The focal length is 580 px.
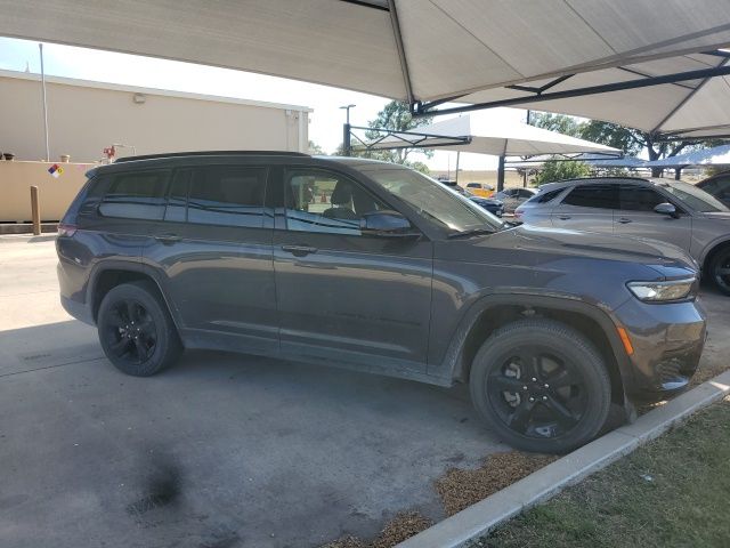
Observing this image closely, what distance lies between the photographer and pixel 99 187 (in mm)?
5102

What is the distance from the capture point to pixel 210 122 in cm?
2400

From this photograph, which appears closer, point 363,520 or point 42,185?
point 363,520

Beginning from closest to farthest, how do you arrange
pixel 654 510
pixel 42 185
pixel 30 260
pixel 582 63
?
pixel 654 510
pixel 582 63
pixel 30 260
pixel 42 185

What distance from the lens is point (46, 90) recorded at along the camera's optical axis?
19812 mm

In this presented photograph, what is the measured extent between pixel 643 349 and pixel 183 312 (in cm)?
331

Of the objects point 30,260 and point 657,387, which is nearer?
point 657,387

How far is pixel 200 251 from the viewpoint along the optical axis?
443cm

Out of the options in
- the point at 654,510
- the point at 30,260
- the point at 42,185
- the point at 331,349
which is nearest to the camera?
the point at 654,510

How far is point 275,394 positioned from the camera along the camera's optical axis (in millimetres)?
4539

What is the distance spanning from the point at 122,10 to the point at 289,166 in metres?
4.01

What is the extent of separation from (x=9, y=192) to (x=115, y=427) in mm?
15035

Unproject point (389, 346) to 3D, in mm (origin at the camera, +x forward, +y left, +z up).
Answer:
(3822, -162, -480)

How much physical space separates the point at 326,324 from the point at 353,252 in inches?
21.5

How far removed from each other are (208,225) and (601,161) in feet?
69.3

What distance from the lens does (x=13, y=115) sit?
63.1 feet

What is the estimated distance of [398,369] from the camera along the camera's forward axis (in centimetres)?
384

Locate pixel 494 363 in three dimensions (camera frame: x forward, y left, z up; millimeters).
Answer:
(3557, -798, -552)

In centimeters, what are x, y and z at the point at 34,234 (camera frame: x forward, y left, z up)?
(1492, 854, 102)

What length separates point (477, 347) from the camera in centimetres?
376

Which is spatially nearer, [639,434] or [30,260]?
[639,434]

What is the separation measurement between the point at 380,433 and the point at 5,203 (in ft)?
52.8

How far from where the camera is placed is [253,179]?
14.3 feet
